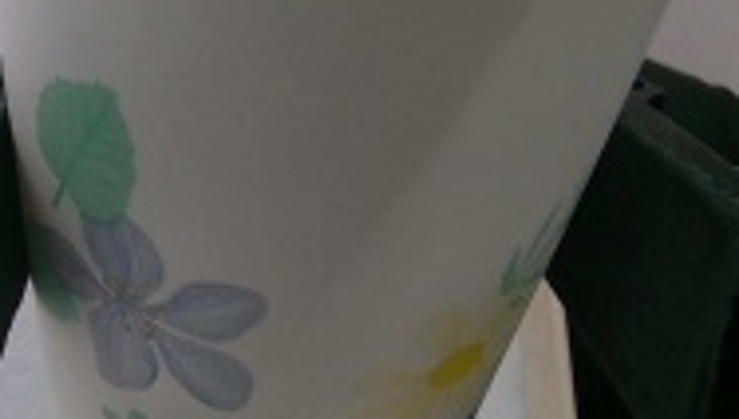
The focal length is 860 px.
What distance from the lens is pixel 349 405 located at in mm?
80

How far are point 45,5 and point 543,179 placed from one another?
4.1 cm

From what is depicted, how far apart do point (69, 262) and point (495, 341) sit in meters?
0.041

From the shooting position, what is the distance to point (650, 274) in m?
0.086

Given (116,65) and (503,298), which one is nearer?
(116,65)

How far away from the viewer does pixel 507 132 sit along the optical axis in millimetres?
64

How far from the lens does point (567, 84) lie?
64 mm

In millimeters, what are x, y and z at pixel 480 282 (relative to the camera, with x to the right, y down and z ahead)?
(9, 6, 76)

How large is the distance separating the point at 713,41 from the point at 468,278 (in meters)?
1.093

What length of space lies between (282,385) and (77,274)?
0.021m

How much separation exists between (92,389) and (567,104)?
5.3 cm

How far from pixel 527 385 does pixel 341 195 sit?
13.7 cm

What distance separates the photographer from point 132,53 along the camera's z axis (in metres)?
0.057

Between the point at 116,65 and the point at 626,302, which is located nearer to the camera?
the point at 116,65

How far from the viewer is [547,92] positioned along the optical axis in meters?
0.063

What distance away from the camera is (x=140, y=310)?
7.4 cm

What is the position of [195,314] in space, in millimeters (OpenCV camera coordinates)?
(-15, 9, 73)

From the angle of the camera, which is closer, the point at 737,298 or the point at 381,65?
the point at 381,65

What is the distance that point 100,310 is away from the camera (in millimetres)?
77

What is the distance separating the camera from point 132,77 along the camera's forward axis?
0.193 ft

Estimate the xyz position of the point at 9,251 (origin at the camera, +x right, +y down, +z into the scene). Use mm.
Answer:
(-37, 5, 85)
